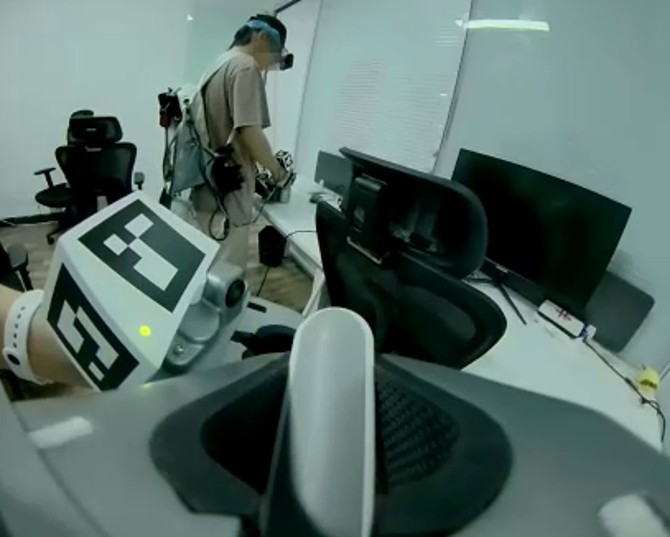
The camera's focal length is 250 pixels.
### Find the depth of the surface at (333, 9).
125.7 centimeters

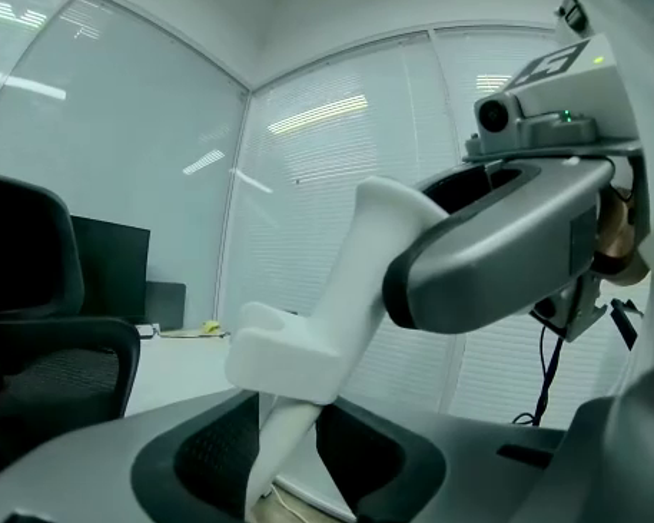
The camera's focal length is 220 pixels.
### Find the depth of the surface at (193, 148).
97.6 centimeters

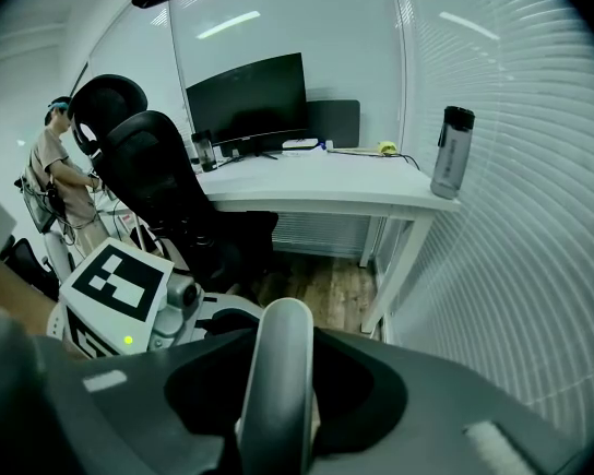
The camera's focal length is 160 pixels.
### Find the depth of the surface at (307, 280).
112.9 centimeters

